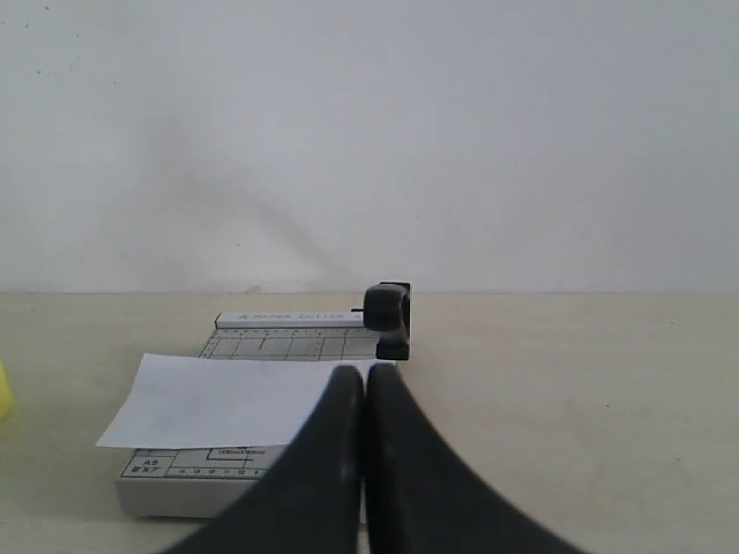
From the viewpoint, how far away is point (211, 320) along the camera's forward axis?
2.170 feet

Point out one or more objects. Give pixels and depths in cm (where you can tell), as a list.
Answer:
- blade handle (389,313)
- paper (221,398): 45.2 cm

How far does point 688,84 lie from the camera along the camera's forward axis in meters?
0.580

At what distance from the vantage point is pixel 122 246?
2.352 feet

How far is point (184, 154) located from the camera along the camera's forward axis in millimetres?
661

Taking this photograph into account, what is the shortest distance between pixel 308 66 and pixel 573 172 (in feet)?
1.012

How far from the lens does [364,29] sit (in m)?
0.588

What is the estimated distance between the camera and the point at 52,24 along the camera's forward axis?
2.031ft

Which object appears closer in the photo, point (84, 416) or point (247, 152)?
point (84, 416)

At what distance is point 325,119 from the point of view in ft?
2.064

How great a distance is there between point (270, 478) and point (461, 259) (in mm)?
617

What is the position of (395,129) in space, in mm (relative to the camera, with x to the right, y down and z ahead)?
(30, -135, 626)

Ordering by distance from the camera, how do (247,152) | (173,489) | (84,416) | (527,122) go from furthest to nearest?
(247,152), (527,122), (84,416), (173,489)

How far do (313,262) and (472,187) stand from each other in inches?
8.36

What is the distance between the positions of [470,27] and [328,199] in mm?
239

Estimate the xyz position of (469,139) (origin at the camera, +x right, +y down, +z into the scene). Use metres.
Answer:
(0.111, -0.124, 0.622)

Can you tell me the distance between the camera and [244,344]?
534mm

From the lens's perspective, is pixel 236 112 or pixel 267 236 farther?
pixel 267 236
